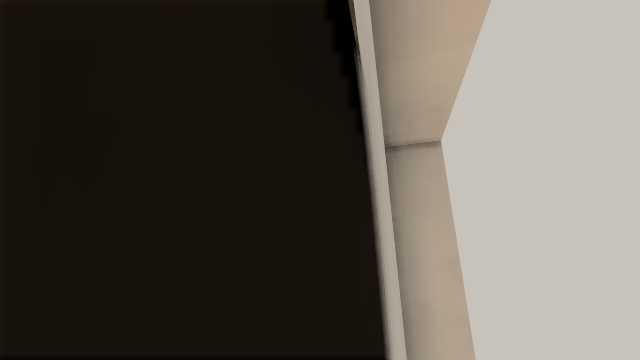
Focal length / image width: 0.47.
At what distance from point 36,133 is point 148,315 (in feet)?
0.130

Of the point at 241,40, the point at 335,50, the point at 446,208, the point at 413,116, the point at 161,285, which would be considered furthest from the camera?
the point at 446,208

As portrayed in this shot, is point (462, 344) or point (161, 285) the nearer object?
point (161, 285)

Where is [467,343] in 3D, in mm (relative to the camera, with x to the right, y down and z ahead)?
(672, 745, 1420)

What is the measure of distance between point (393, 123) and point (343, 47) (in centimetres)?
97.3

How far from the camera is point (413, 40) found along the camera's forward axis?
0.917 meters

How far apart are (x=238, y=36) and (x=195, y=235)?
0.080 m

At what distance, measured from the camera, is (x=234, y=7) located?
0.120 metres

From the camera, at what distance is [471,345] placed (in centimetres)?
141.5

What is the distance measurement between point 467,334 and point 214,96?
1.678 m

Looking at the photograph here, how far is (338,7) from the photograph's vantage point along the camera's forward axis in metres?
0.516

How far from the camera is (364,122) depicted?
3.029 ft

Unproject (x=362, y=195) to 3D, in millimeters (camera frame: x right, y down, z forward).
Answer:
(81, 30, 597)

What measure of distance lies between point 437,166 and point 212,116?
1.689 m

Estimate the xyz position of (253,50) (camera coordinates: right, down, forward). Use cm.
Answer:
(-2.9, -5.6, 13.5)

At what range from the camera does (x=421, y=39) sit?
0.914m

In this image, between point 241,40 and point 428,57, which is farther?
point 428,57

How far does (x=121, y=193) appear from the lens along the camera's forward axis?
0.200ft

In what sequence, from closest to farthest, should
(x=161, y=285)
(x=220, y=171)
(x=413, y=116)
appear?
(x=161, y=285)
(x=220, y=171)
(x=413, y=116)

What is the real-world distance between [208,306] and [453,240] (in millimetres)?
1636

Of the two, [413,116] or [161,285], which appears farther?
[413,116]

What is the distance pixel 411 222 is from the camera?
5.285 feet

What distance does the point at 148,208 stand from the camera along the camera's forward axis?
6.7 centimetres
